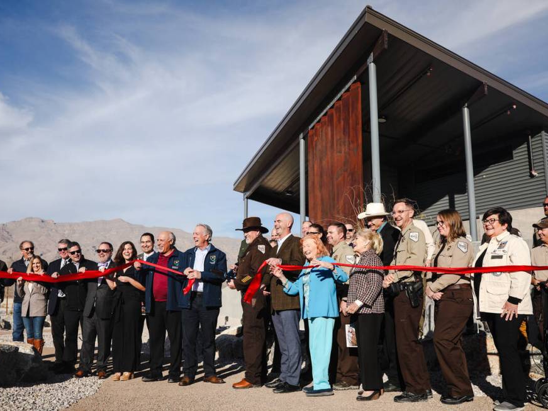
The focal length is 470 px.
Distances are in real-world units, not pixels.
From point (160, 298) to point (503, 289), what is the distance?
4502 millimetres

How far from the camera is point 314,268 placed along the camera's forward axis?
543 centimetres

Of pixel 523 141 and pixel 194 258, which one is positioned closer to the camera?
pixel 194 258

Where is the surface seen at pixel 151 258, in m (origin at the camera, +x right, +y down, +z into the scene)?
(-1.83, 0.80, 6.98)

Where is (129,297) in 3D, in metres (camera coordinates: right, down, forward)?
(-2.11, 1.34, 6.84)

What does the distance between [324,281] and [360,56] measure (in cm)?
638

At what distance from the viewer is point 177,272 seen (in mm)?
6459

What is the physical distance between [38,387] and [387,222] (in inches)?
191

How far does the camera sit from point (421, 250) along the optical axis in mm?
4976

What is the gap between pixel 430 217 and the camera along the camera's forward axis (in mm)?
16991

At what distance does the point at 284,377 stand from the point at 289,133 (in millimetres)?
10561

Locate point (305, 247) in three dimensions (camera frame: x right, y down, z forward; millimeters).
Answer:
(372, 498, 5490)

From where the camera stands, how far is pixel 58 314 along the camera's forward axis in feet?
24.8

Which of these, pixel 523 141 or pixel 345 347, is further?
pixel 523 141

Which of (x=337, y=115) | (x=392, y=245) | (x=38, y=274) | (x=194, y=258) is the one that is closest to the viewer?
(x=392, y=245)

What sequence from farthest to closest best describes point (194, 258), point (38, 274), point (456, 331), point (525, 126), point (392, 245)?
point (525, 126)
point (38, 274)
point (194, 258)
point (392, 245)
point (456, 331)

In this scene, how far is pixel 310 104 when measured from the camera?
12765 mm

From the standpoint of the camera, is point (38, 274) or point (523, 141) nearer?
point (38, 274)

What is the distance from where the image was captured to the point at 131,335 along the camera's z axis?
21.9ft

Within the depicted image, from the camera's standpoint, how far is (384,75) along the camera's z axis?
11.1 m

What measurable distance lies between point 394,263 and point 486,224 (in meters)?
1.06

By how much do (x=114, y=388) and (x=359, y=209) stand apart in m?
5.64

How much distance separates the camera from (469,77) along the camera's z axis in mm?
11033
